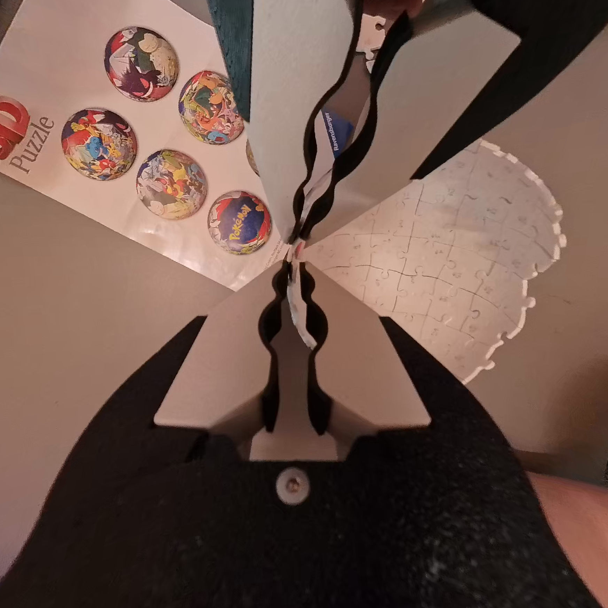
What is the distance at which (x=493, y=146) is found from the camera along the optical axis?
124 mm

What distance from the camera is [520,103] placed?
0.074m

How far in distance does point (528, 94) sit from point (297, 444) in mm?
239

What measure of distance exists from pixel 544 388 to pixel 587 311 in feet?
0.272

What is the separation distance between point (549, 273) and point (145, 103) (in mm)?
349

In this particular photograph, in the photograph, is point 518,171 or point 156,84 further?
point 156,84

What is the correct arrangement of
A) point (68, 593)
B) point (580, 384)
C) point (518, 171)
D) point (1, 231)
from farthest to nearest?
point (580, 384)
point (1, 231)
point (518, 171)
point (68, 593)

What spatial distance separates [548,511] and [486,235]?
0.207 m

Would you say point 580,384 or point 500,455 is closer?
point 500,455

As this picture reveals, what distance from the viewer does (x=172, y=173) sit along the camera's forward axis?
0.186 meters

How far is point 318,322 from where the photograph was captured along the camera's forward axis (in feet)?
0.332

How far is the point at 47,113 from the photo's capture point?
167 millimetres

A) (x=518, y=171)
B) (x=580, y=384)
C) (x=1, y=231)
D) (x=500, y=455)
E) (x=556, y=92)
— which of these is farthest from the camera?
(x=580, y=384)

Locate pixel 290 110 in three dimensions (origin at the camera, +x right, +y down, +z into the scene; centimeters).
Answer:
(-0.4, -5.9, 8.2)

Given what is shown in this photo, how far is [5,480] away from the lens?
190mm

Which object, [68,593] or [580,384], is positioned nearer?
[68,593]

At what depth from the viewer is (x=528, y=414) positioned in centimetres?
27.4

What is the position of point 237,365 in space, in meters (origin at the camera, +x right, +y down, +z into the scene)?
(-0.019, 0.017, 0.079)

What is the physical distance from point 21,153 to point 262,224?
156 mm

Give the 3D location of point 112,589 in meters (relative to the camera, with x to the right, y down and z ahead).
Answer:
(-0.027, 0.040, 0.040)

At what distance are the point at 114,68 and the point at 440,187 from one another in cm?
21.8

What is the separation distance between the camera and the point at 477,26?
0.206 ft

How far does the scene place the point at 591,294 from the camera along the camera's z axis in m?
0.270
